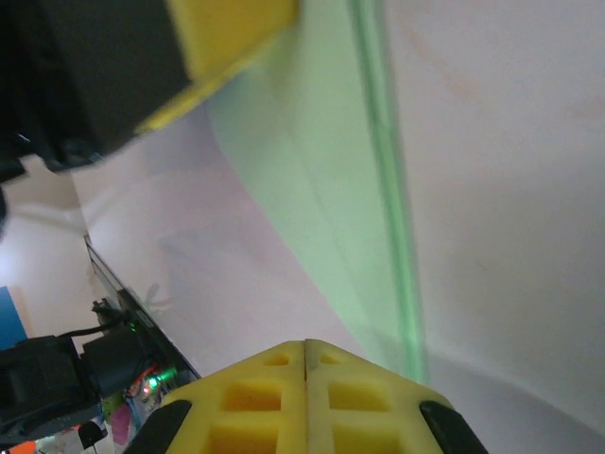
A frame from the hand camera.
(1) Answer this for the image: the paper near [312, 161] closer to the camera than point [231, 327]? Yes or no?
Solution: yes
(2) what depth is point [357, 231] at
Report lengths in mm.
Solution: about 117 millimeters
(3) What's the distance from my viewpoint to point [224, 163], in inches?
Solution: about 6.7 inches
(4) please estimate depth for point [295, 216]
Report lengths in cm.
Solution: about 14.0 centimeters
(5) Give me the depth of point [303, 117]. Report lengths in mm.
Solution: about 121 millimeters
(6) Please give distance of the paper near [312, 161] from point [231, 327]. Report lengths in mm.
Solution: about 138 millimeters
